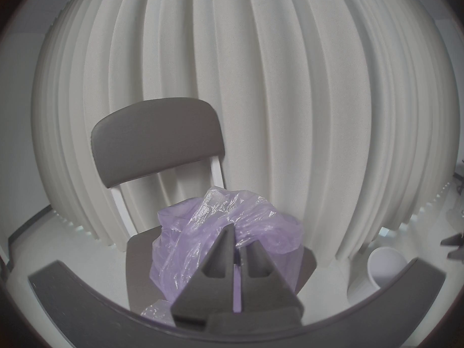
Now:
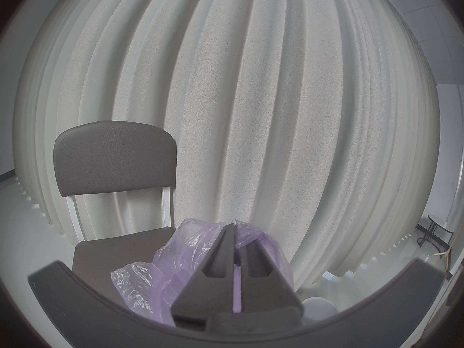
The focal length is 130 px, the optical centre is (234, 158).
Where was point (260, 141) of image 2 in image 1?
[301, 80]
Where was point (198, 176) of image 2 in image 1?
[247, 133]
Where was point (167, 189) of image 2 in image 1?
[216, 160]
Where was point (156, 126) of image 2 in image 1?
[192, 97]
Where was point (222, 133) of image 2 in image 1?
[259, 86]
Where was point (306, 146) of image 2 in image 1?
[341, 82]
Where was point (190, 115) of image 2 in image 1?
[226, 75]
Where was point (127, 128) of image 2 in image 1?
[165, 103]
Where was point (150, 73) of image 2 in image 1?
[174, 52]
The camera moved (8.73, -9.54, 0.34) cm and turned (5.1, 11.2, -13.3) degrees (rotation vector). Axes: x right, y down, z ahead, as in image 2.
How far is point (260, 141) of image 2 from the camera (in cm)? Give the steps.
In image 1: (301, 80)
Lens distortion: too large to triangulate
Depth by eye ≈ 32.6 cm
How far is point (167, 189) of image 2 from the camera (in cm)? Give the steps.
In image 1: (216, 160)
Lens distortion: too large to triangulate
Depth by eye ≈ 42.9 cm
